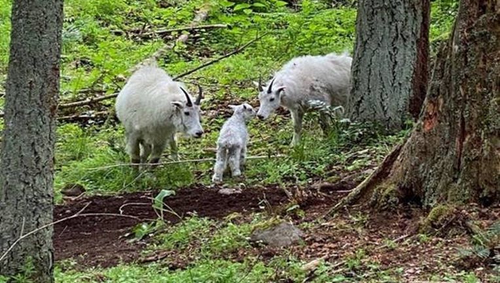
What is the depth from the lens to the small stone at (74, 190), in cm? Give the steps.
Opposite edges: (60, 190), (85, 190)
Actual size across the view ≈ 30.2 cm
Size in the image = 85 - 60 = 25 px
Focal length ≈ 770 px
Distance = focal length * actual size / size in the image = 770 * 30.2 / 25 = 930.2 cm
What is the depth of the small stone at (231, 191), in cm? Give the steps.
Opposite edges: (218, 191), (241, 191)
Actual size across the view ≈ 25.9 cm
Size in the image = 241 - 218 = 23 px
Distance = focal length * actual size / size in the image = 770 * 25.9 / 23 = 867.1 cm
